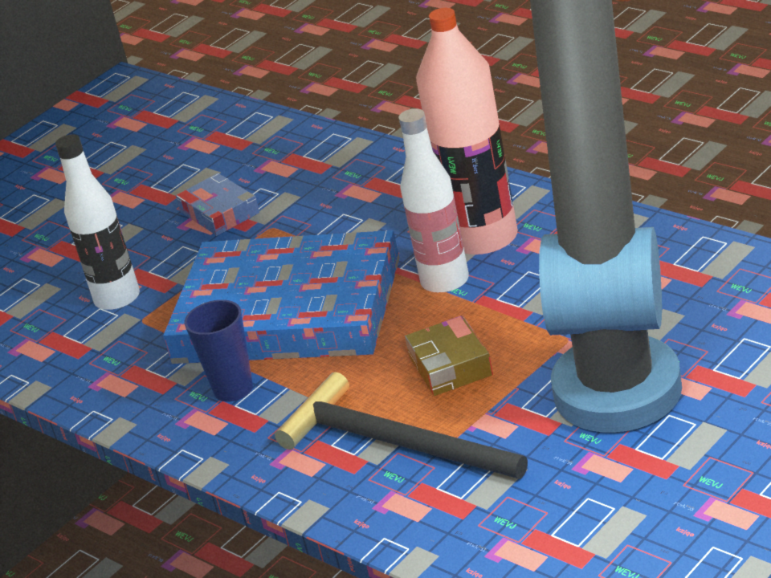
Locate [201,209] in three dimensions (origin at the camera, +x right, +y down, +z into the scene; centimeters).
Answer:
(-24.1, -10.4, 260.0)

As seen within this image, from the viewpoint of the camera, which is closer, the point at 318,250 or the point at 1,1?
the point at 318,250

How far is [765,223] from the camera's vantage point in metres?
3.56

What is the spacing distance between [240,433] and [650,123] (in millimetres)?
1882

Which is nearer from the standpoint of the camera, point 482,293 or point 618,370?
point 618,370

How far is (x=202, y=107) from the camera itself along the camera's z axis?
2893 millimetres

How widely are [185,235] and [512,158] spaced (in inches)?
55.45

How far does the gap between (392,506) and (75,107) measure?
3.654 feet

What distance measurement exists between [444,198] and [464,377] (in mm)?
229

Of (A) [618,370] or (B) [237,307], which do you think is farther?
(B) [237,307]

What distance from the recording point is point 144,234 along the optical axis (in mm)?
2631

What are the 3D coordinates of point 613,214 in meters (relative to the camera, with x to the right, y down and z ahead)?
(0.233, -0.076, 2.023)

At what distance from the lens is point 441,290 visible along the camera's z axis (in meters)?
2.39

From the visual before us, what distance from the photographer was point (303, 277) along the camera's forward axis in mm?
2395

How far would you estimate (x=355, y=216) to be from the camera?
2.57 metres

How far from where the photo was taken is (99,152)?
283.8 centimetres

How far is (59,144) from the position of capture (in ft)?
7.84
